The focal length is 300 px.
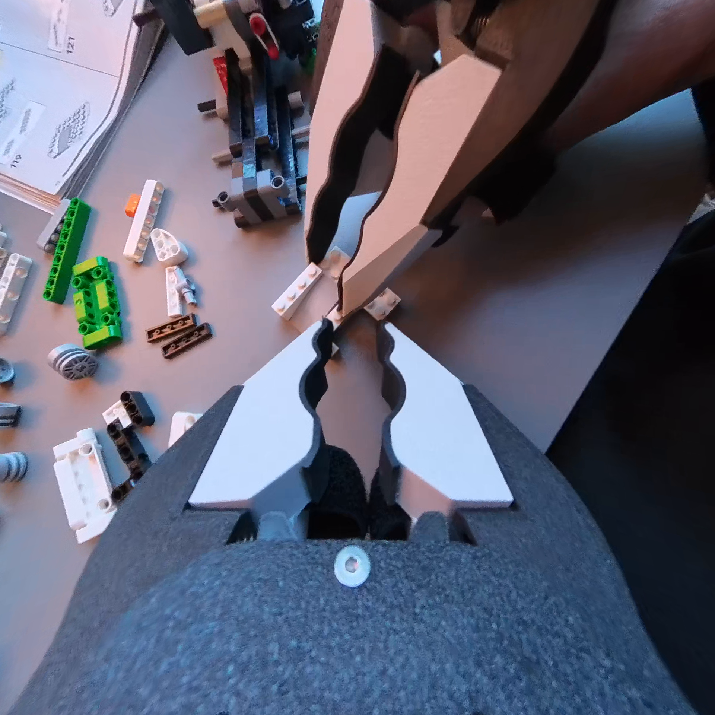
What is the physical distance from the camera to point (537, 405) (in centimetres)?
14.0

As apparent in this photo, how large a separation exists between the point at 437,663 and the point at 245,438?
0.058 m

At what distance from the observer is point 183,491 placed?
0.065 m

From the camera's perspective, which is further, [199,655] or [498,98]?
[498,98]

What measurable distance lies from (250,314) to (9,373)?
167 millimetres

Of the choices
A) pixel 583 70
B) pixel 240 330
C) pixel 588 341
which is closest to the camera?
pixel 583 70

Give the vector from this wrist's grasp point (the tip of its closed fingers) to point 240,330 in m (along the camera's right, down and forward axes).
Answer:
(-0.067, -0.001, 0.021)

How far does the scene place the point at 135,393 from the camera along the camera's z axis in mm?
173

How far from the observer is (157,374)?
0.584ft

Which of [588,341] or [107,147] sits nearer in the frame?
[588,341]

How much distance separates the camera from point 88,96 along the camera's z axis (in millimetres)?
217

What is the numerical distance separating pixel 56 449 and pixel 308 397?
17.7 centimetres

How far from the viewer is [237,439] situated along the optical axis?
77 mm

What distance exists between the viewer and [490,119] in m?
0.079

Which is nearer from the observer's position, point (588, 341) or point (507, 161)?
point (507, 161)

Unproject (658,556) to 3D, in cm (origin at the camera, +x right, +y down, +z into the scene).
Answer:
(11.3, 7.5, 11.2)

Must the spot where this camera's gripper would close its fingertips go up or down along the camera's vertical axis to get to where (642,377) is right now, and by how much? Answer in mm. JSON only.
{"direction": "down", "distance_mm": 23}

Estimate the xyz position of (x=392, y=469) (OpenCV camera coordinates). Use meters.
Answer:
(0.008, 0.027, 0.071)

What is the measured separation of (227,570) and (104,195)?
0.264 metres

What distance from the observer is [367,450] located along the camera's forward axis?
0.150 m

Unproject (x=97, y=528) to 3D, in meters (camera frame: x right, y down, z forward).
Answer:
(-0.139, 0.091, 0.160)

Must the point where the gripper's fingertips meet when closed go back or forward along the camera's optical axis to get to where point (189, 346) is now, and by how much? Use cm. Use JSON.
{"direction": "forward", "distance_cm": 2.4}

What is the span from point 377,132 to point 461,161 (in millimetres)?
61

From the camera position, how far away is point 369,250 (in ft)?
0.391

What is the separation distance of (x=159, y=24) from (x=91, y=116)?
0.081m

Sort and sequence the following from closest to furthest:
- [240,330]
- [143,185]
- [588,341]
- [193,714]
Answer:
[193,714] → [588,341] → [240,330] → [143,185]

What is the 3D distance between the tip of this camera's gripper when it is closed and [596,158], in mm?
150
